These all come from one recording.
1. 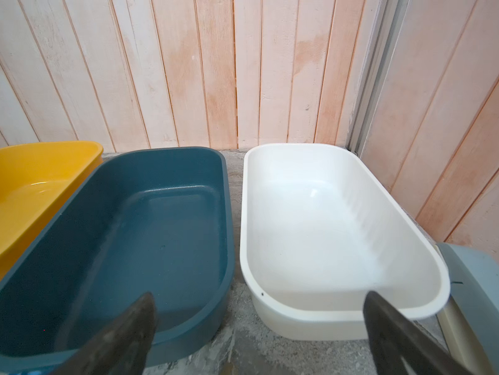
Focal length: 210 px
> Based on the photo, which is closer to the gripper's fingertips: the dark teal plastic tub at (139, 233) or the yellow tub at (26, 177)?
dark teal plastic tub
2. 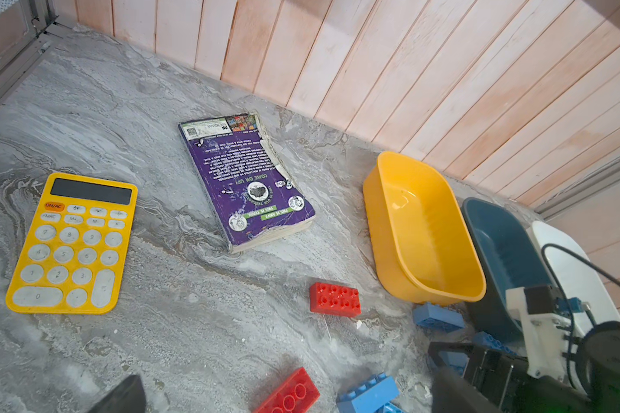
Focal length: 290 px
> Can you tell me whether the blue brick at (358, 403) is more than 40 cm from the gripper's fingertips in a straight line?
nope
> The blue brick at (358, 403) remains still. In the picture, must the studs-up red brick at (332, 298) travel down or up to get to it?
down
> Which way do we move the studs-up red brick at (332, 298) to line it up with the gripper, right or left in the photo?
left
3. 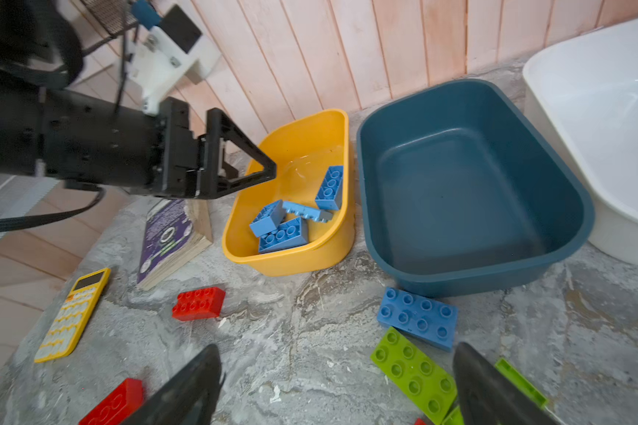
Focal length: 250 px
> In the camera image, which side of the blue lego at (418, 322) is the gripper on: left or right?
left
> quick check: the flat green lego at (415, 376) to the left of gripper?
nope
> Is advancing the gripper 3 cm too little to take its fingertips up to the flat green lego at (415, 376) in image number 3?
yep
